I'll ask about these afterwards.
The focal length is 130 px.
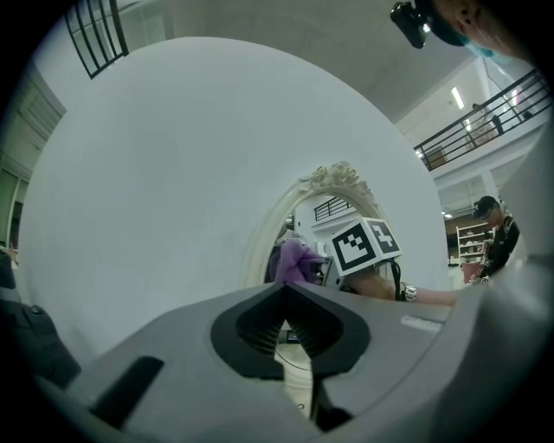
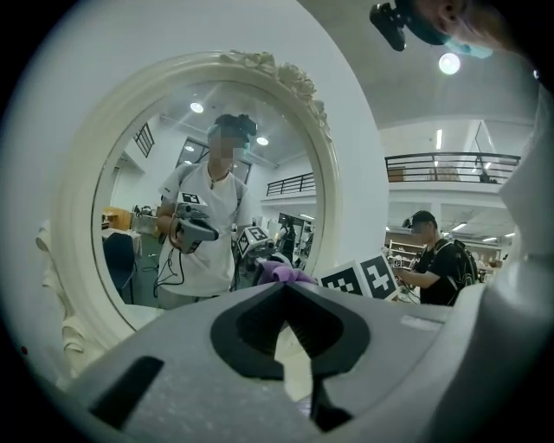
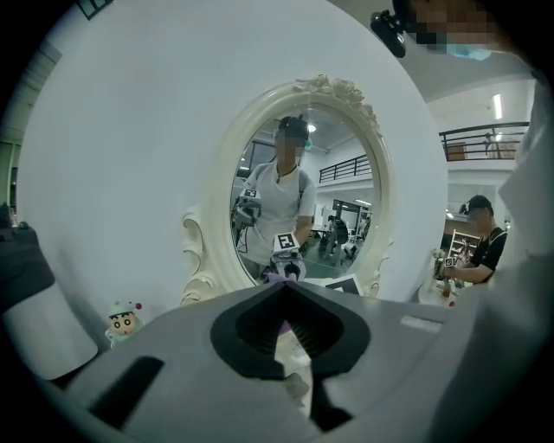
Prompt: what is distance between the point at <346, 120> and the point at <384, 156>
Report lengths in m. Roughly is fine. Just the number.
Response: 0.16

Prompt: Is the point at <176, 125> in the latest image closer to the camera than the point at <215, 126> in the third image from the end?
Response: Yes

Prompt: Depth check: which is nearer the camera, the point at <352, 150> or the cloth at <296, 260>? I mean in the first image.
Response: cloth at <296, 260>

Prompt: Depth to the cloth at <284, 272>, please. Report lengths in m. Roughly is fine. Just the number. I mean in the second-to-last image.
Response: 0.25

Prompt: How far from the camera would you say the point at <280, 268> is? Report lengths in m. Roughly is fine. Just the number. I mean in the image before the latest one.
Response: 0.25

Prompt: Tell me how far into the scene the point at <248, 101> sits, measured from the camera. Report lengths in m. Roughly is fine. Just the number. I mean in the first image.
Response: 0.35

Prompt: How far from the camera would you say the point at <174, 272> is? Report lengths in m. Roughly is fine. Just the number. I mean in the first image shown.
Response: 0.21

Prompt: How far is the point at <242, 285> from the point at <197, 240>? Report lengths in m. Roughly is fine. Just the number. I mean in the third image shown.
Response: 0.14

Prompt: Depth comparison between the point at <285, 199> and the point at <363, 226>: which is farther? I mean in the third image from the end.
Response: point at <285, 199>

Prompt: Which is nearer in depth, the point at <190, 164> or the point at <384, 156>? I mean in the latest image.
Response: point at <190, 164>

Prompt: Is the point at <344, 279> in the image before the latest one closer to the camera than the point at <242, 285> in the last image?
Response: Yes

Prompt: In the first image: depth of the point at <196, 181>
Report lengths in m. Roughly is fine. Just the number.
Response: 0.26

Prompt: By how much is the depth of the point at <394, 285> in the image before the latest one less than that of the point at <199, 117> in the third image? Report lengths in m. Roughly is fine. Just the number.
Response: 0.07

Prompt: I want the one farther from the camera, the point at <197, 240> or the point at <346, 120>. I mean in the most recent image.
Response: point at <346, 120>

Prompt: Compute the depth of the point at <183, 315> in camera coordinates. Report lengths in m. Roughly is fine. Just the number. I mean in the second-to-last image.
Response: 0.05

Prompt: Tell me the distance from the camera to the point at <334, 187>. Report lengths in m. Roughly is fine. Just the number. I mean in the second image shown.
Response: 0.33

